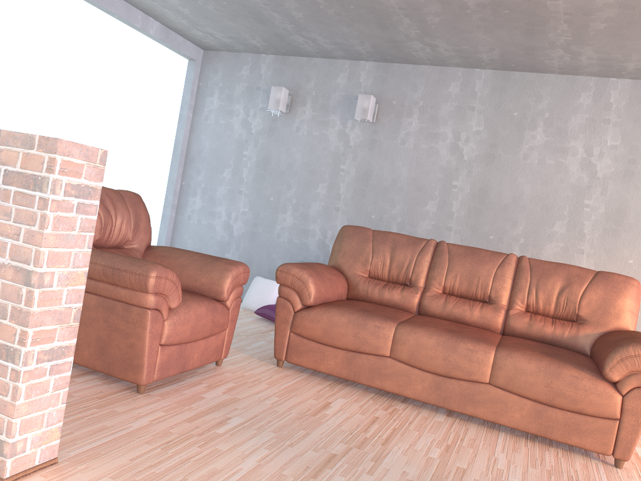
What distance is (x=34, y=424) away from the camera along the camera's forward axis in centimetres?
174

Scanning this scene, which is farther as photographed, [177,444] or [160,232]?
[160,232]

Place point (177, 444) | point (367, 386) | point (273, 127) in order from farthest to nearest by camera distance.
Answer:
point (273, 127) > point (367, 386) > point (177, 444)

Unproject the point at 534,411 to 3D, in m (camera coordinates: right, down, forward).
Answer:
(1.12, 0.90, 2.91)

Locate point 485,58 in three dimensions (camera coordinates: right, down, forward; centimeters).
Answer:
(133, -147, 447)

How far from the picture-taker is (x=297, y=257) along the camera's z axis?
5.33m

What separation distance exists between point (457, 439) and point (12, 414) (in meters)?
2.01

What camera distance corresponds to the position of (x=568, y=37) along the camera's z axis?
377 cm

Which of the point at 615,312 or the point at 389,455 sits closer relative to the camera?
the point at 389,455

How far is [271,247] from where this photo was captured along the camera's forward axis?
5.43 meters

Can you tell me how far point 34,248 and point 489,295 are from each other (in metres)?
2.84

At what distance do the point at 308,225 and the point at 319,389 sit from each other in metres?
2.35

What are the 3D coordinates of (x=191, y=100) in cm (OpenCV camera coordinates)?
(-134, -145, 577)

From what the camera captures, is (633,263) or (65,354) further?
(633,263)

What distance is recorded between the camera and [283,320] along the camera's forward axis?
136 inches

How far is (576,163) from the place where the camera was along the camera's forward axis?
4.46 metres

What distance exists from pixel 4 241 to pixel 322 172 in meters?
3.75

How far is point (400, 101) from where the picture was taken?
197 inches

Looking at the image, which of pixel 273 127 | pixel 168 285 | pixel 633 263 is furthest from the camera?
pixel 273 127

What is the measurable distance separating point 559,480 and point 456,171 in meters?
2.86

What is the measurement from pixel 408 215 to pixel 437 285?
1274mm

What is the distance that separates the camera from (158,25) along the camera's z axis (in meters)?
5.10

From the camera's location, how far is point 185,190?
5819 millimetres
